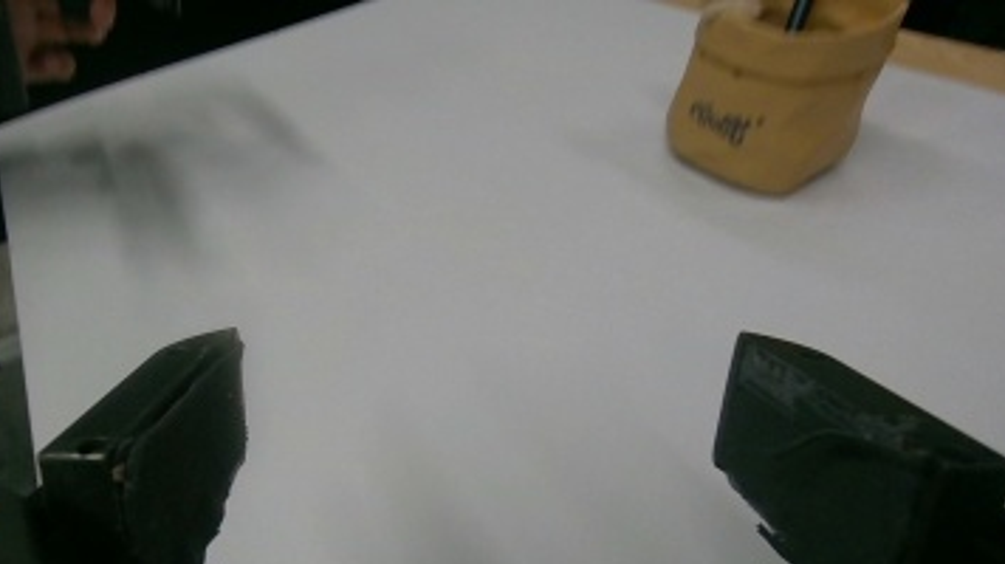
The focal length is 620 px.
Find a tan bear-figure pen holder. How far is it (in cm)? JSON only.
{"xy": [763, 119], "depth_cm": 27.0}
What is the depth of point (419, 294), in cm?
28.4
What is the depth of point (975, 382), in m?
0.21
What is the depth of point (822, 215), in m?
0.28
